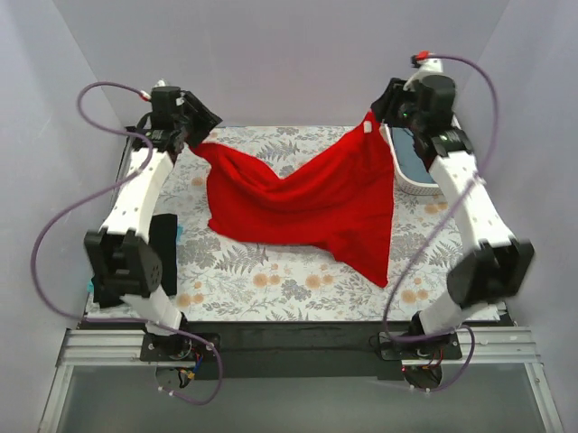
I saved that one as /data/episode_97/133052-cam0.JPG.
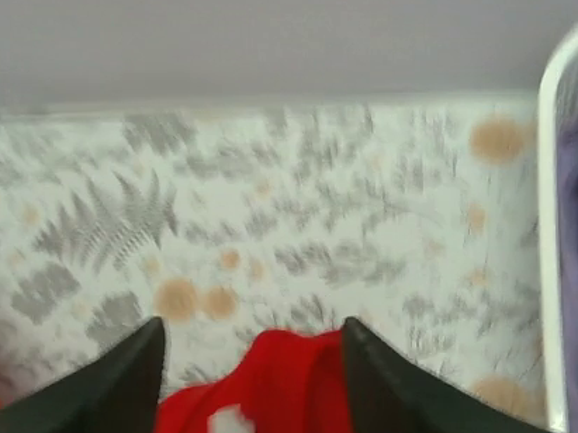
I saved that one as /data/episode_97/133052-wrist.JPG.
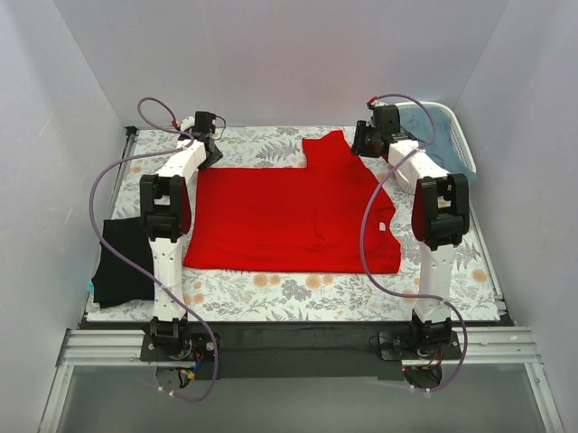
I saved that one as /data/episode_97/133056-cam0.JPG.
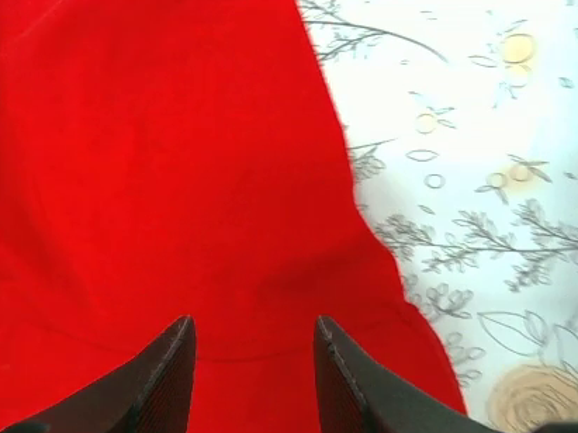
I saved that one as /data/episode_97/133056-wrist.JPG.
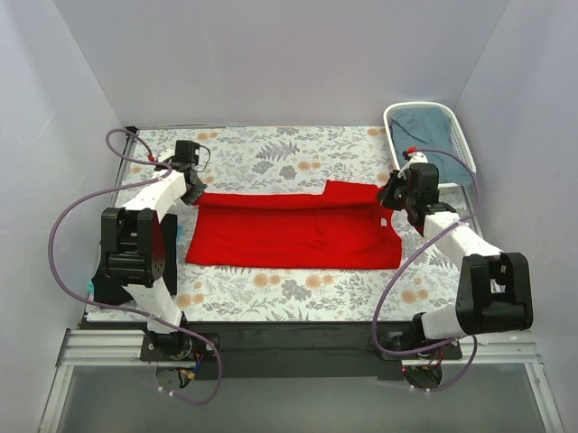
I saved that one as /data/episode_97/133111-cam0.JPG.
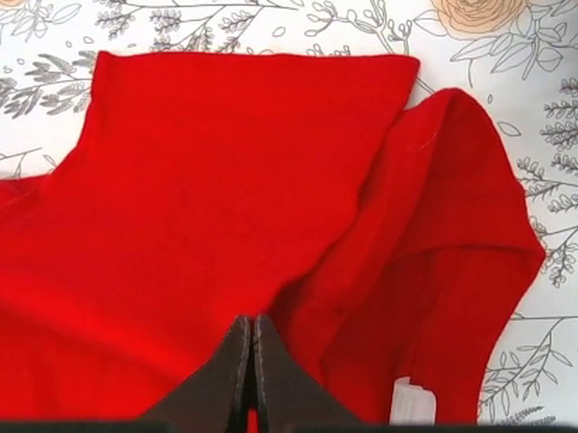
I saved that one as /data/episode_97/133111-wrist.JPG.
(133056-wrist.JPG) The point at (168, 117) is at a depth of 23.9 cm.
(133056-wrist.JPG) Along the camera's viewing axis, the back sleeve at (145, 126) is 24.1 cm out.
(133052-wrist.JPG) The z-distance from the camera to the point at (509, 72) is 44.9 cm.
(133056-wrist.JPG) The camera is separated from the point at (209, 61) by 23.6 cm.
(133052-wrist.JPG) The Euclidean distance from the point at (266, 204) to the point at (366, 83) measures 13.5 cm.
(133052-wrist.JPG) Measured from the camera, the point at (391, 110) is 47.7 cm away.
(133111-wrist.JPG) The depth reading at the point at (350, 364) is 22.7 cm.
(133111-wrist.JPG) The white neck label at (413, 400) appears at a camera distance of 21.8 cm.
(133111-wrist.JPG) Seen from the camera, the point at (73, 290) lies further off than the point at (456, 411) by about 3.5 cm.
